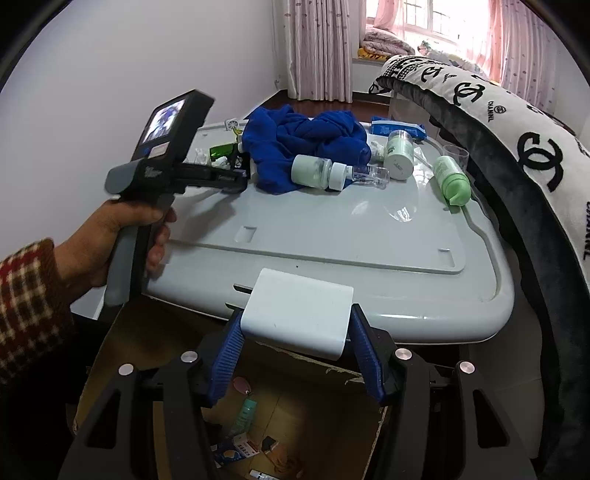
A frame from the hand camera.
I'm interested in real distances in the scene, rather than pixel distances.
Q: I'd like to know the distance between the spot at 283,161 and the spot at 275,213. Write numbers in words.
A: Eight centimetres
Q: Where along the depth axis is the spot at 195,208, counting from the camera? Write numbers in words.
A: Twenty-eight centimetres
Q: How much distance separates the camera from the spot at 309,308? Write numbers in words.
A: Ten centimetres
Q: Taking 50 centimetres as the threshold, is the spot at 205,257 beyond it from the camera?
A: Nope
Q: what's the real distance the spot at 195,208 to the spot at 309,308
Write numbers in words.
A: Twenty-five centimetres
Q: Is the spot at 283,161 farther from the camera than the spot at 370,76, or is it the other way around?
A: The spot at 370,76
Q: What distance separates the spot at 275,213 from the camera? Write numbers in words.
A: Twenty-six centimetres
